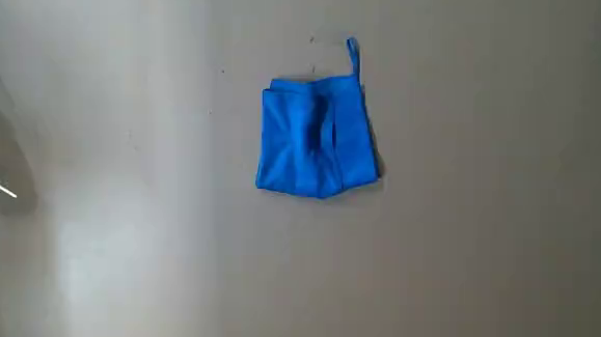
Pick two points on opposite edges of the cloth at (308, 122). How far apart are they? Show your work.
Physical size ≈ 13.8 cm
Edge pixels: (261, 130), (365, 114)
Apparent size = √((365 − 261)² + (130 − 114)²) = 105 px
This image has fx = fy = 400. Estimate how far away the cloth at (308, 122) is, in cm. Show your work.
Distance from the camera = focal length × physical size / apparent size = 400 × 13.8 / 105 = 52.6 cm
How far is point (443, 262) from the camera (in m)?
0.587
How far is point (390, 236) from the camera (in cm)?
57.7
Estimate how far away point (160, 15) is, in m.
0.503
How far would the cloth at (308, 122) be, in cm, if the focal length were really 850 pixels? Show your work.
Distance from the camera = focal length × physical size / apparent size = 850 × 13.8 / 105 = 111.7 cm
